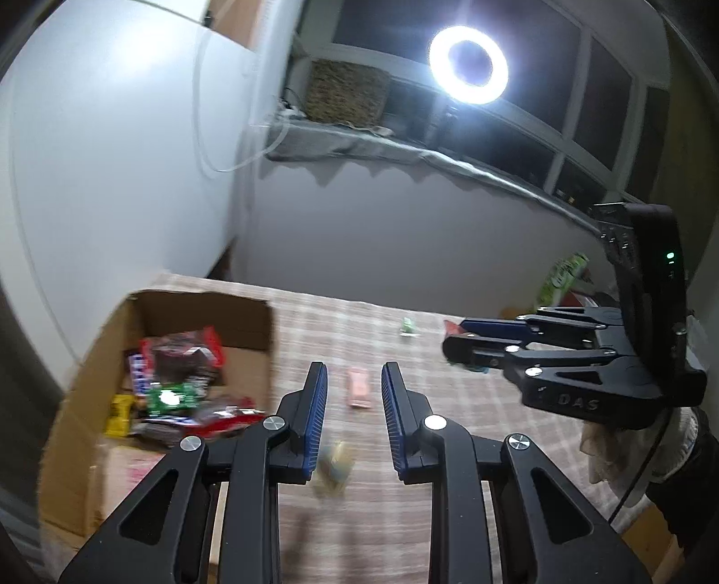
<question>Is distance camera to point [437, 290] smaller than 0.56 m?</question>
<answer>no</answer>
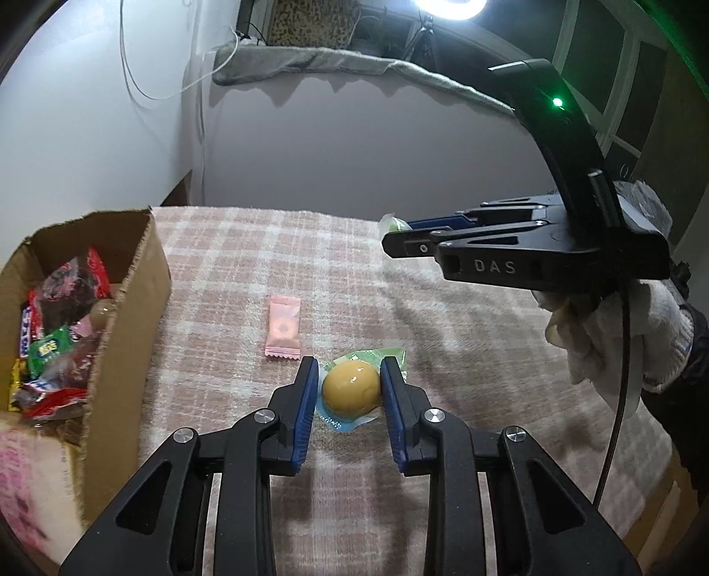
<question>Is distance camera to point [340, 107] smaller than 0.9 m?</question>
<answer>yes</answer>
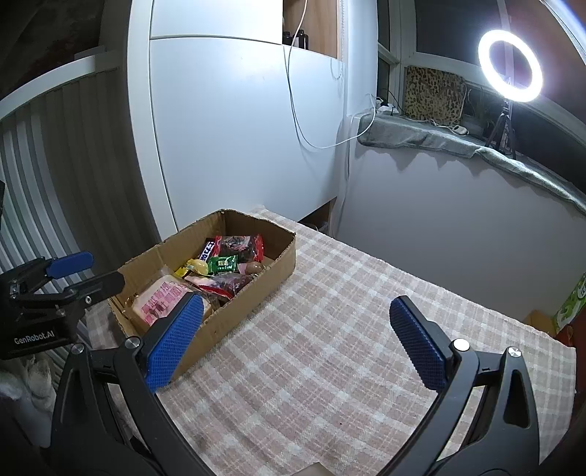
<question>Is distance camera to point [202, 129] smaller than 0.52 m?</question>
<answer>yes</answer>
